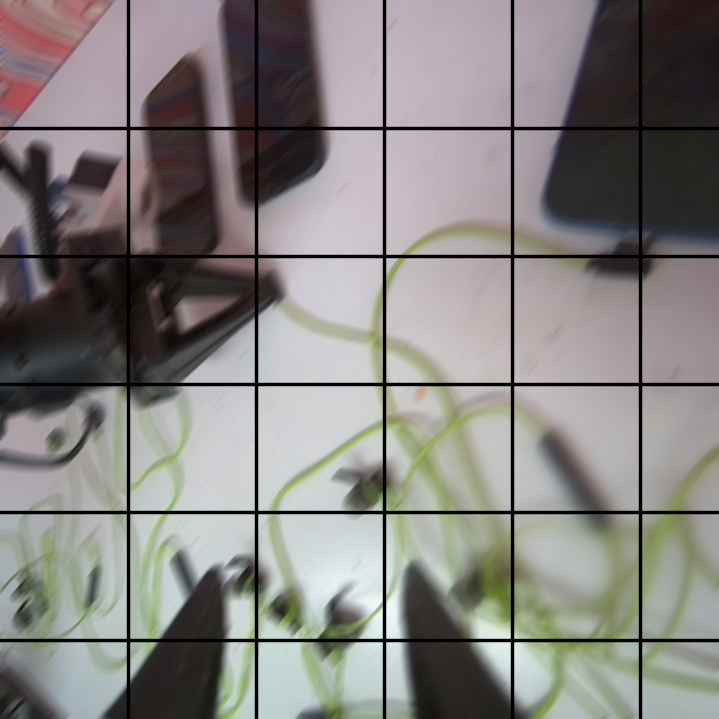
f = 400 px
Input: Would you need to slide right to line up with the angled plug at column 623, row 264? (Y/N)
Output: Y
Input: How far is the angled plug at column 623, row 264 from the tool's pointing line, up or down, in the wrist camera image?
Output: 4.9 centimeters up
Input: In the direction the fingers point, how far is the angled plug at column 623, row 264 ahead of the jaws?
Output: 9.4 centimeters
